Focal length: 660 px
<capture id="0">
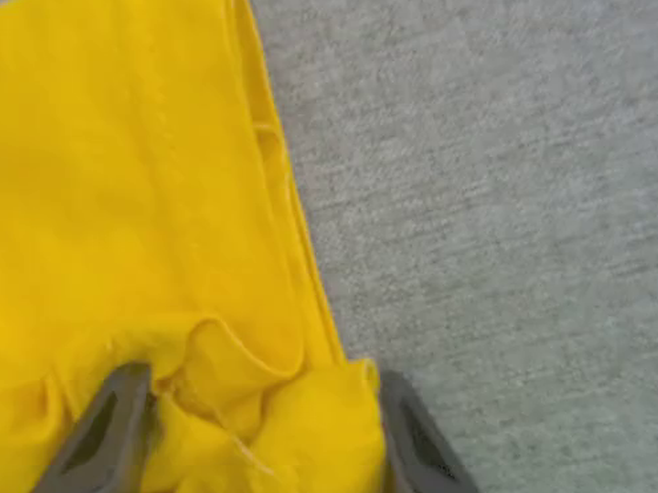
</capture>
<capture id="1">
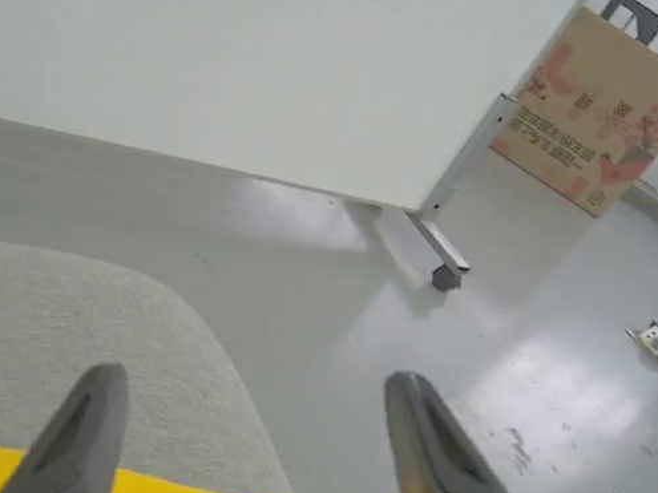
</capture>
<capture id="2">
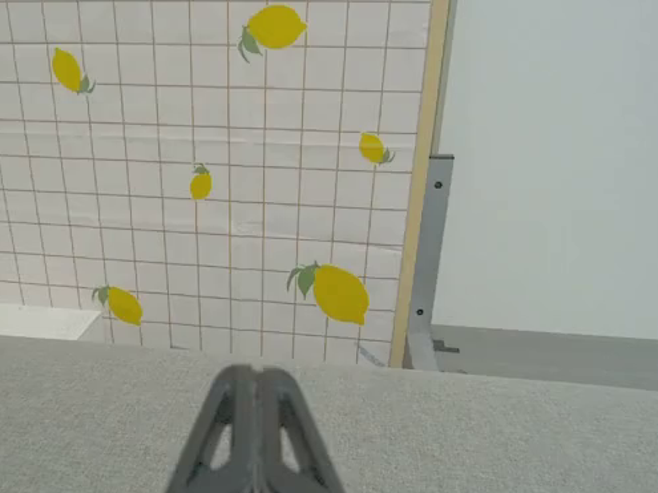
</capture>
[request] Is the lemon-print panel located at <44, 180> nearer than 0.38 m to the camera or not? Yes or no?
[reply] no
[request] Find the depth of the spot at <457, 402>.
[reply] 0.422 m
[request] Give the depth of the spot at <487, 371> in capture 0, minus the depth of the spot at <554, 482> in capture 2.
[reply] -0.249 m
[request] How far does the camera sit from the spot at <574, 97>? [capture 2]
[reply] 1.020 m
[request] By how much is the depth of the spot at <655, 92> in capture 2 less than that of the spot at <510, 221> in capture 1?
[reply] 1.115 m
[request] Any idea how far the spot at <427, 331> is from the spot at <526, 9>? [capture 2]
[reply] 0.494 m
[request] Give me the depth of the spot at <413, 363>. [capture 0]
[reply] 0.098 m
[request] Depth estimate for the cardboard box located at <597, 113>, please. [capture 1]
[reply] 2.426 m
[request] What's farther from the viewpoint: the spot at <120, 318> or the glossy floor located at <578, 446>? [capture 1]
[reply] the glossy floor located at <578, 446>
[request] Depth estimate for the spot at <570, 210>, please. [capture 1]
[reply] 2.521 m
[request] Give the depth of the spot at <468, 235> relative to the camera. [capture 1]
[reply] 1.866 m
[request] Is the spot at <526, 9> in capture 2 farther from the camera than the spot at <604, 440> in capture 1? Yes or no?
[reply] no
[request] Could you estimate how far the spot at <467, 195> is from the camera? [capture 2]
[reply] 1.073 m
